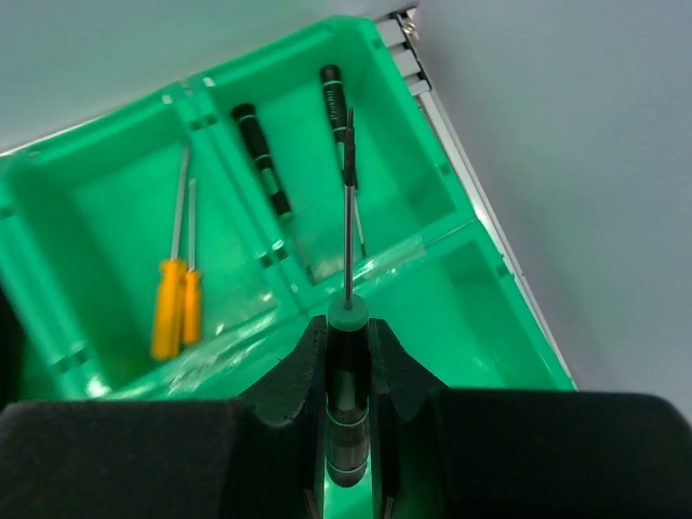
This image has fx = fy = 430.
**Give me the depth of point [160, 251].**
about 309mm

**What depth does the camera see point [374, 165] at?**
about 335mm

**Given point [293, 420] and point [127, 335], return the one closer to the camera.**
point [293, 420]

